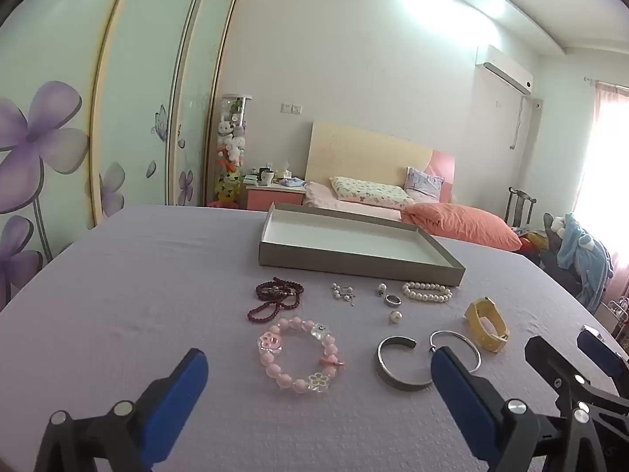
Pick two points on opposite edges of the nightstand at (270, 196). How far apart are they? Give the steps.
True size ~ 45.2 cm
Endpoints: (247, 198), (304, 195)
Size in pixels = sqrt((304 - 247)**2 + (198 - 195)**2) = 57 px
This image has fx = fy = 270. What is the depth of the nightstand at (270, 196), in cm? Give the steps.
Distance from the camera = focal length * true size / size in pixels = 270 * 45.2 / 57 = 214.1 cm
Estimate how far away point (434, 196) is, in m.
2.354
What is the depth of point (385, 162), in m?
2.291
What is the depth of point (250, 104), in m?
1.920
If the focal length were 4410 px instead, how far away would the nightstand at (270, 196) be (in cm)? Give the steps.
Distance from the camera = focal length * true size / size in pixels = 4410 * 45.2 / 57 = 3497.1 cm
